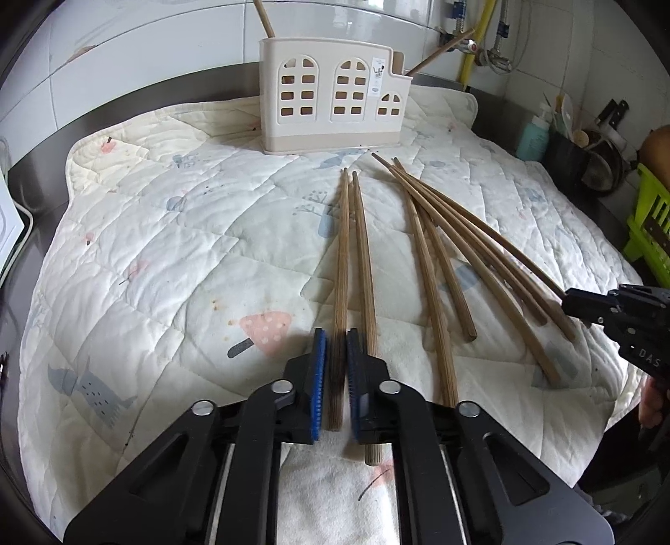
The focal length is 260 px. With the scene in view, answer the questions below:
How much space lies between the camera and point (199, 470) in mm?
42

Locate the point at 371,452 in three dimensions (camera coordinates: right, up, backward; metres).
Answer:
(0.014, -0.077, -0.089)

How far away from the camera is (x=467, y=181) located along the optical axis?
27.7 centimetres

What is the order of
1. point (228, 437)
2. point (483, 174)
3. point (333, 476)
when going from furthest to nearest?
point (483, 174) → point (333, 476) → point (228, 437)

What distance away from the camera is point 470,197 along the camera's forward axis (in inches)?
9.76

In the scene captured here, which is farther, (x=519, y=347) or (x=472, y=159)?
(x=472, y=159)

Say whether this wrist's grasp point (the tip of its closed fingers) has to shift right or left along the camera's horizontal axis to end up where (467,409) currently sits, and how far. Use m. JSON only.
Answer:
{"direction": "right", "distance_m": 0.040}

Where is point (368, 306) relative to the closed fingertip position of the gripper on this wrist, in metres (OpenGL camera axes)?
(0.017, 0.016, -0.006)

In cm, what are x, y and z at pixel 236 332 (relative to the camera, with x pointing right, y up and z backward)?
(-5.2, -3.2, -12.4)

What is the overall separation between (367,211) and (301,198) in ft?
0.185

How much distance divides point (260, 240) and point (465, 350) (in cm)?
14.8

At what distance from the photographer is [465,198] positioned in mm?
244

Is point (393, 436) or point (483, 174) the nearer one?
point (393, 436)

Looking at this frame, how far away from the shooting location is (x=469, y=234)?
0.189 metres

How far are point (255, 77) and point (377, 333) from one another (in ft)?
1.218

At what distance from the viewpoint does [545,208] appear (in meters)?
0.268

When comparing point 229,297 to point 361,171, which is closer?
point 229,297

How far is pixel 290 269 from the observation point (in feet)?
0.515

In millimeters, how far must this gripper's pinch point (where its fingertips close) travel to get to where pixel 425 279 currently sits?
70

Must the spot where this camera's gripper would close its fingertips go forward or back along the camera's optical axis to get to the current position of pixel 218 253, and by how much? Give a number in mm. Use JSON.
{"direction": "forward", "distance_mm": 30}

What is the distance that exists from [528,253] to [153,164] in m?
0.447

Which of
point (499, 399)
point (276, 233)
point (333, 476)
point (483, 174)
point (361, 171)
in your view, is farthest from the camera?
point (483, 174)

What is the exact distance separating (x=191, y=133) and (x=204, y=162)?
84mm

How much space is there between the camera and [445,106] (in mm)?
417

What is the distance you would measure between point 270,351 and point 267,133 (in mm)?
248

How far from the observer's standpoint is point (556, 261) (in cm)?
19.0

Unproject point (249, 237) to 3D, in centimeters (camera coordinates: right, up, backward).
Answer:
(-6.2, 2.3, -17.3)
